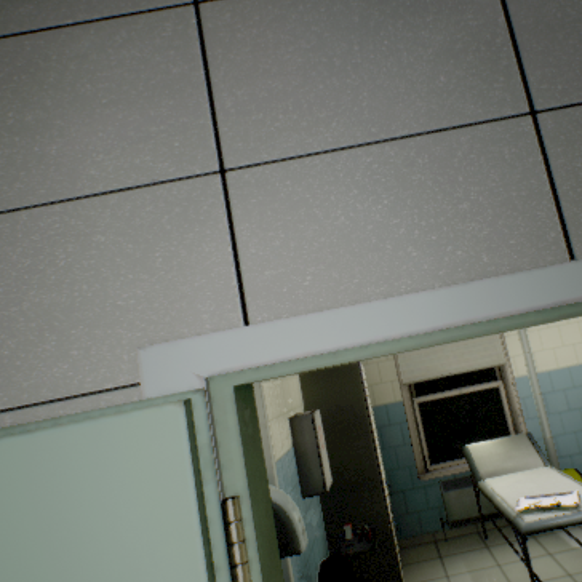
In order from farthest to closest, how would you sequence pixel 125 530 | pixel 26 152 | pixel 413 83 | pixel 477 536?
pixel 477 536, pixel 26 152, pixel 413 83, pixel 125 530

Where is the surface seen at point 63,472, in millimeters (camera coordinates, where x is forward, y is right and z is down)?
(1156, -456, 373)

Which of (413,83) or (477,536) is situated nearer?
(413,83)

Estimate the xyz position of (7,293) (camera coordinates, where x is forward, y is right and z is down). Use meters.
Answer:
(1.38, -0.68, 0.00)

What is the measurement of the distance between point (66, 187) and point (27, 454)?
2.12ft

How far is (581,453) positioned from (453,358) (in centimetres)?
183

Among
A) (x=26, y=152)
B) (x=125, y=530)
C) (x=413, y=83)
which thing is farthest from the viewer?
(x=26, y=152)

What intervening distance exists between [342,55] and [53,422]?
1.13 metres

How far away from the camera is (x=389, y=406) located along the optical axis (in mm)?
5991

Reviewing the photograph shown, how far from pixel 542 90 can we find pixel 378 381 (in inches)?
201

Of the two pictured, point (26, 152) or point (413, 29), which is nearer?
point (413, 29)

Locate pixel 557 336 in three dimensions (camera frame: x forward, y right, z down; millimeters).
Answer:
(5769, 3230, 552)

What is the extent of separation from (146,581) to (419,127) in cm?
119

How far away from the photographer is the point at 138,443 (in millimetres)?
1154

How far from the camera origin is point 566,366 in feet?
18.7

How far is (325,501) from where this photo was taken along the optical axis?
445cm

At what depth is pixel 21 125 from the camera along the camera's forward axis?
1451 millimetres

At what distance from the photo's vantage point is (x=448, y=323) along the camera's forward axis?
3.81 feet

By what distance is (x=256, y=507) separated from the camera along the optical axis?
1241mm

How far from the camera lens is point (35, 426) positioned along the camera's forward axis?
1238 mm

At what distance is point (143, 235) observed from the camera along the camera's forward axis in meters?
1.35

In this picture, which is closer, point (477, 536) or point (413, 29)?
point (413, 29)

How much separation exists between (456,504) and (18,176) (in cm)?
557
